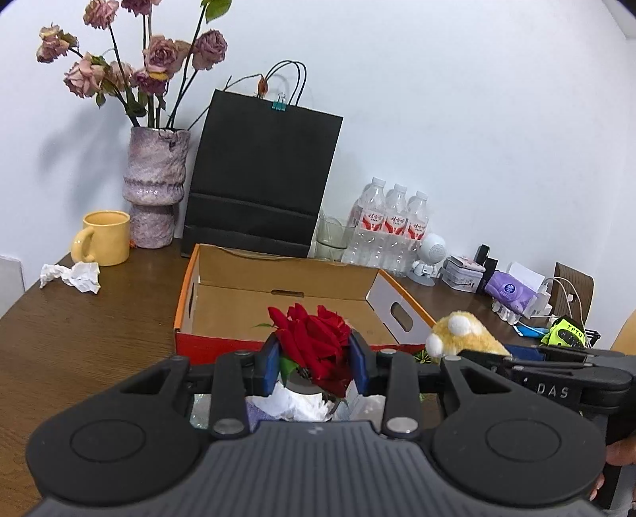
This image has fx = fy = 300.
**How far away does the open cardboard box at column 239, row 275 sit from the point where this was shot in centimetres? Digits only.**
48.3

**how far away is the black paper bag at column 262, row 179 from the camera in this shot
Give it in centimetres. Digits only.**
54.0

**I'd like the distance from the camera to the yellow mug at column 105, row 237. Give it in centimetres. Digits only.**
41.3

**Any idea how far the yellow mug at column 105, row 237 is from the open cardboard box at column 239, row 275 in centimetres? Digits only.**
25.0

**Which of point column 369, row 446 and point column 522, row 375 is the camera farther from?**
point column 522, row 375

